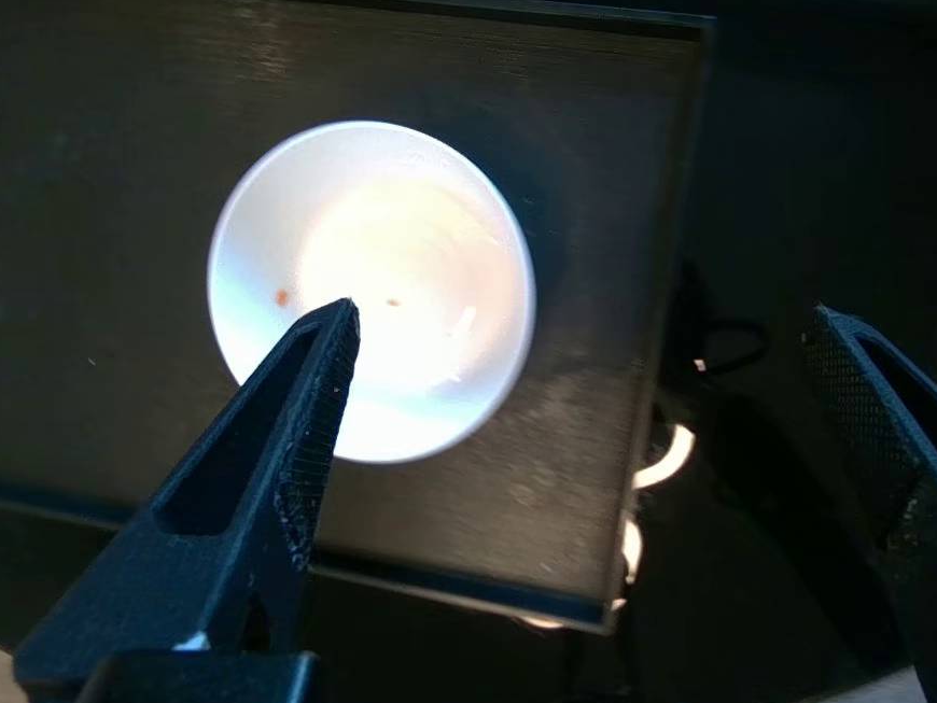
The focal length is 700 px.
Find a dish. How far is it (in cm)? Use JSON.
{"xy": [372, 283], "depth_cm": 29.3}
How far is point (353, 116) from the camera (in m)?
0.29
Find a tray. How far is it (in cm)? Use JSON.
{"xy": [53, 178], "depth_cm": 32.3}
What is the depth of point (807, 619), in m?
0.30
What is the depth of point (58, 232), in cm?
32.6
